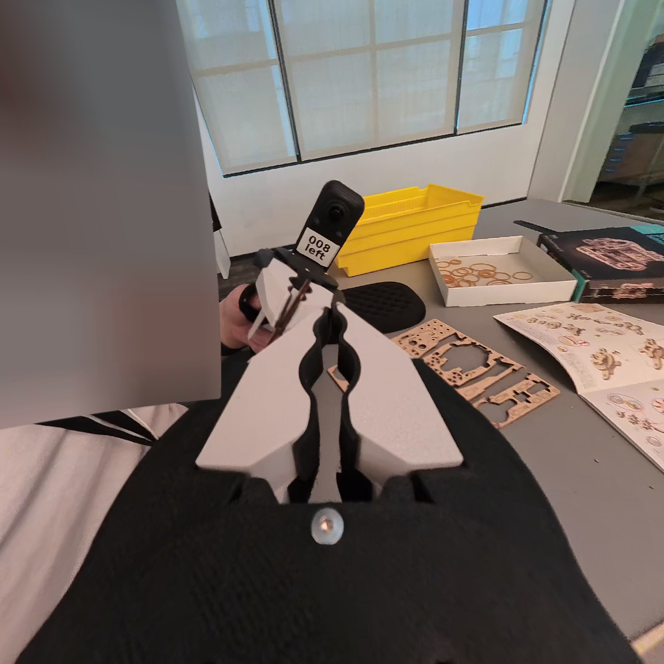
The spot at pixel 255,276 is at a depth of 2.54 m.
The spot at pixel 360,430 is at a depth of 0.07 m.
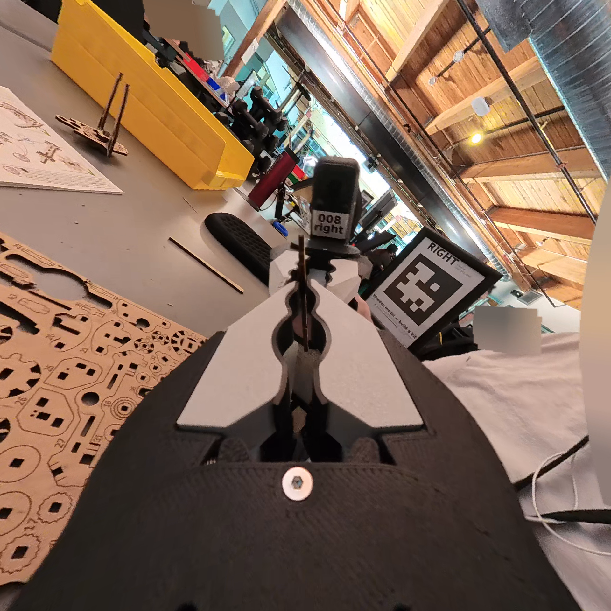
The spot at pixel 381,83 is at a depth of 4.90 m.
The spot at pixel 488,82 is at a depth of 3.58 m.
